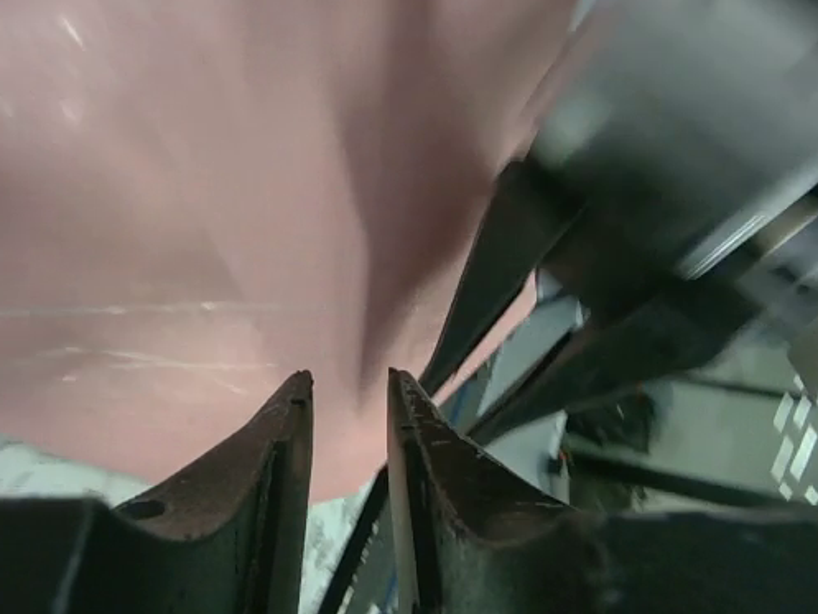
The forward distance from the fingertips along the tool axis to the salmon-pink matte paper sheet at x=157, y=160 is 8.0 cm.
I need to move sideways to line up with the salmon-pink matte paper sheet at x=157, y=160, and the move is 5.8 cm left.
